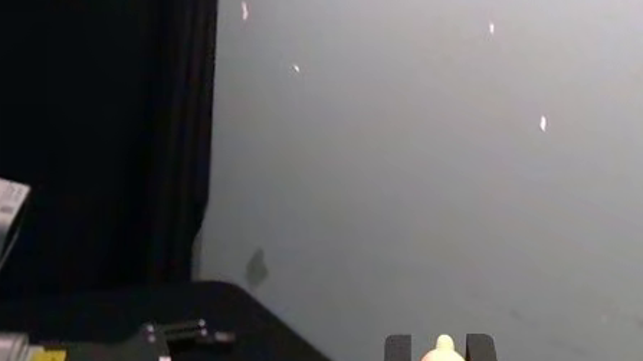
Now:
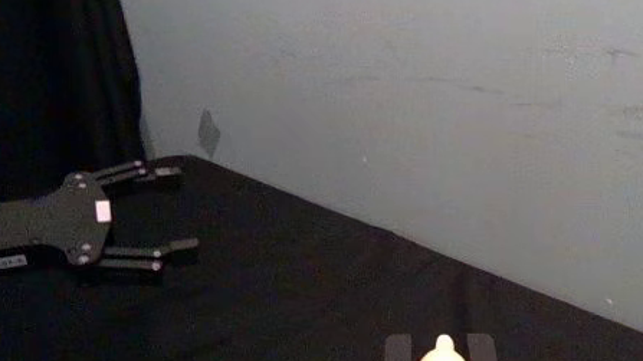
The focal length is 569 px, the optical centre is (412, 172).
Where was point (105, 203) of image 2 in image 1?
[167, 360]
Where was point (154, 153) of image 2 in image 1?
[200, 272]
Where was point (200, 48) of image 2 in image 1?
[271, 195]
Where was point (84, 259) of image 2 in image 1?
out of view
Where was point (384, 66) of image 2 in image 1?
[433, 267]
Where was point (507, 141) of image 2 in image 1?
out of view
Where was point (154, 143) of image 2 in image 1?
[203, 262]
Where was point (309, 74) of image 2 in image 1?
[364, 250]
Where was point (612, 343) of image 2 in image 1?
out of view
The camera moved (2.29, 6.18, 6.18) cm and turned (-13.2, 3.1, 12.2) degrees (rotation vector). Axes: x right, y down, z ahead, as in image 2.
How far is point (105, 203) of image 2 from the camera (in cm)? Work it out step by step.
Same point in image 1: (167, 360)
Lens distortion: small
Without the rotation = (167, 360) rotated by (13.2, -3.1, -12.2) degrees = (176, 274)
Parallax in x = 176 - 105 = 71 px
Pixels from centre = 176 - 412 = -236 px
Depth = (focal length * move right - pixels from centre * move ahead) / parallax = (569 * 2.29 - (-236) * 6.18) / 71 = (1303.01 - (-1458.48)) / 71 = 2761.49 / 71 = 38.9 cm
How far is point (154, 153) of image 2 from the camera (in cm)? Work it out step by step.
Same point in image 1: (200, 272)
Lens distortion: small
Without the rotation = (200, 272) rotated by (13.2, -3.1, -12.2) degrees = (182, 187)
Parallax in y = 187 - 153 = 34 px
Pixels from centre = 187 - 172 = 15 px
Depth = (focal length * move down - pixels from centre * move ahead) / parallax = (569 * 6.18 - 15 * 6.18) / 34 = (3516.42 - 92.7) / 34 = 3423.72 / 34 = 100.7 cm
